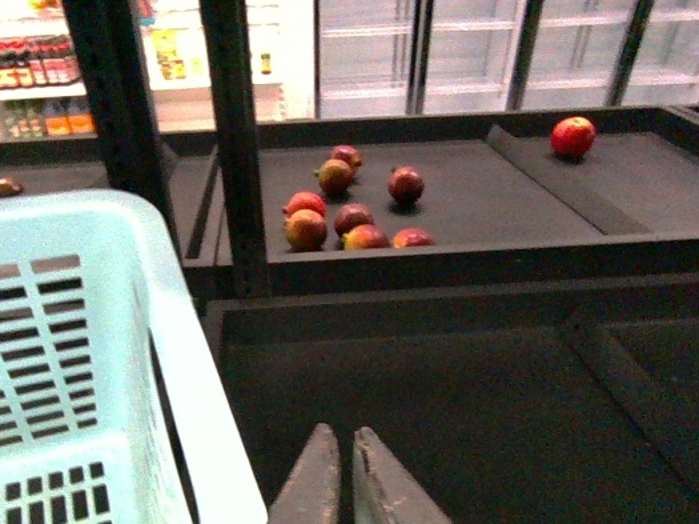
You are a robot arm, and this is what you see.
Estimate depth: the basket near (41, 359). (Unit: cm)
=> about 31.4 centimetres
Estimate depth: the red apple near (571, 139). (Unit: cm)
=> about 129.8 centimetres
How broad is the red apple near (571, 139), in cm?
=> about 9.7 centimetres
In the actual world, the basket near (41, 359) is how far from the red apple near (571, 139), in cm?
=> about 137.3 centimetres
